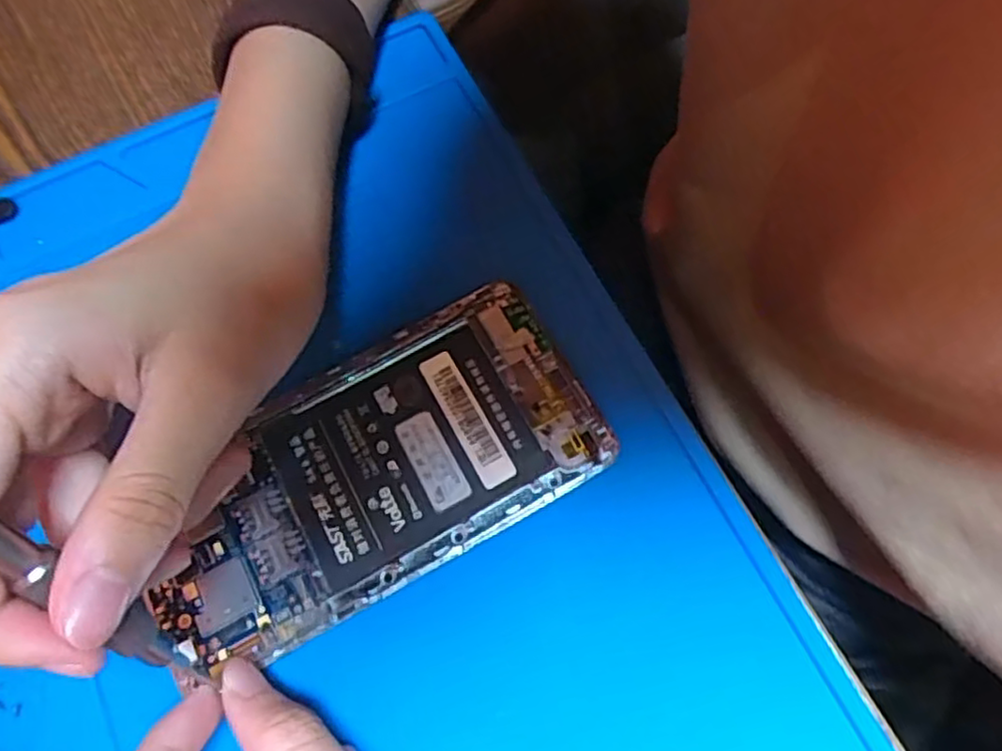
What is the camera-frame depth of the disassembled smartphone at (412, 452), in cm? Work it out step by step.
Opposite edges: (146, 602), (568, 362)
Physical span across the line of sight ≈ 14.6 cm
Span in the image = √((568 − 146)² + (602 − 362)²) = 485 px
Focal length ≈ 700 px
Depth = focal length × physical span / span in the image = 700 × 14.6 / 485 = 21.1 cm
